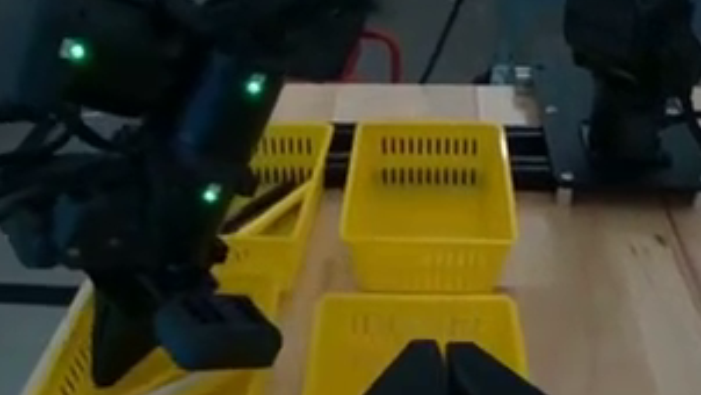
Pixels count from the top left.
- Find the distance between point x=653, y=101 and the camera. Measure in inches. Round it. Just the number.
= 22
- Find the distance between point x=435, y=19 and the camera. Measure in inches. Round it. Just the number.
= 114
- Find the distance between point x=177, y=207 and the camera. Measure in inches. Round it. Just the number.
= 14
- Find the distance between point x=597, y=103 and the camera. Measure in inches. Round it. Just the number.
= 23
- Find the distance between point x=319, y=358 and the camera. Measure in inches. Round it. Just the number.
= 15
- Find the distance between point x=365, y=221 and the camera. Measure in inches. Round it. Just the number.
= 22
